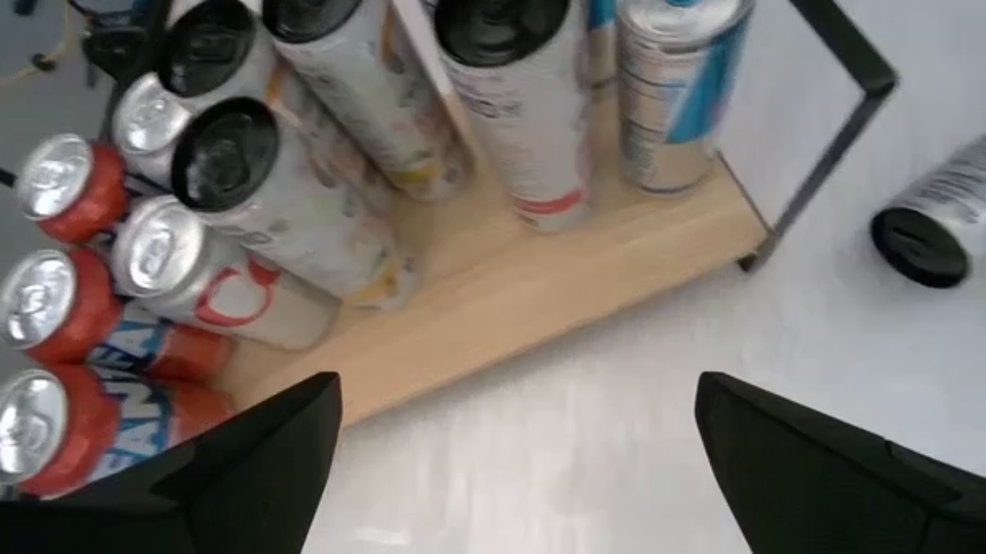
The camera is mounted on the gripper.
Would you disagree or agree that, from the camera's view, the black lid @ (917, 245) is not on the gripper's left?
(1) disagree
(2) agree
2
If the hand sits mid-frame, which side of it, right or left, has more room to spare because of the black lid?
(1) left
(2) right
1
